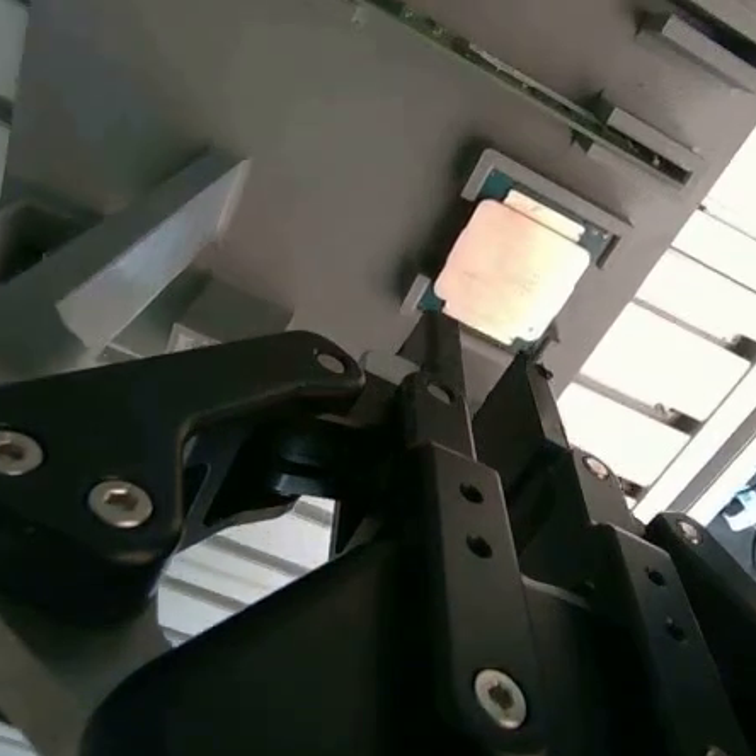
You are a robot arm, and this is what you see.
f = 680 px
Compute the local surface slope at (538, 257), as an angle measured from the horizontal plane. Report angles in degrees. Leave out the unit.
3

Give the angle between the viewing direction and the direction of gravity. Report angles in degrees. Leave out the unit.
31

